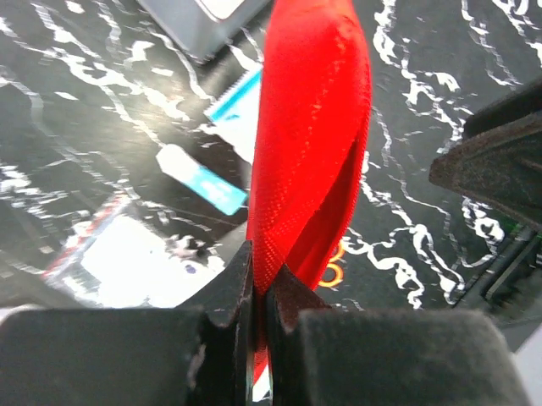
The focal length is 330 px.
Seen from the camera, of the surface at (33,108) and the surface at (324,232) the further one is the surface at (33,108).
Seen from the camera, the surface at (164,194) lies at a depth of 27 cm.
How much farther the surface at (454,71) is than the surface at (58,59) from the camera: 8 cm.
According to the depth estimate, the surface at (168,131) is 26 cm from the camera.
